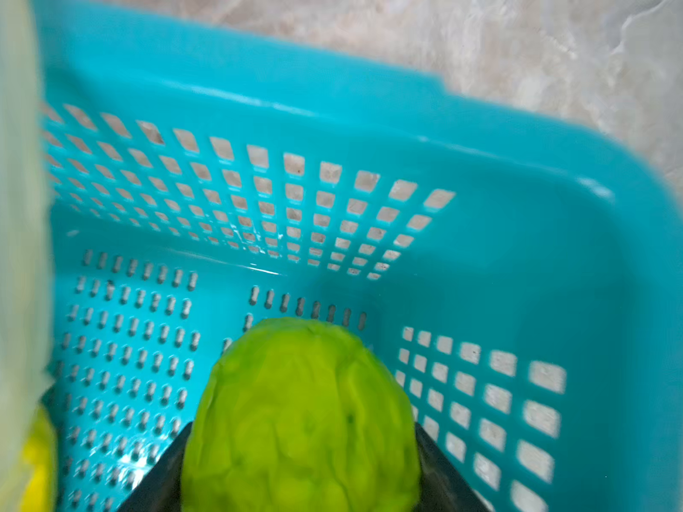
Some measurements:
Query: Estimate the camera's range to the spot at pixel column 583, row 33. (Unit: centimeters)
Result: 20.0 centimeters
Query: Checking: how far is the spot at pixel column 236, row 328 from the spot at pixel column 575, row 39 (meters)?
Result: 0.257 meters
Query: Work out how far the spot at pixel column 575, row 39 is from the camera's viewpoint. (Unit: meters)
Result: 0.199 meters
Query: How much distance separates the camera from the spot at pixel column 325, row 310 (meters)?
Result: 0.159 meters
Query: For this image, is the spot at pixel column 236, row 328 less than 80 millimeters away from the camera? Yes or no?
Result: no
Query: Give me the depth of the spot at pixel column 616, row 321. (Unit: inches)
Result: 2.7 inches
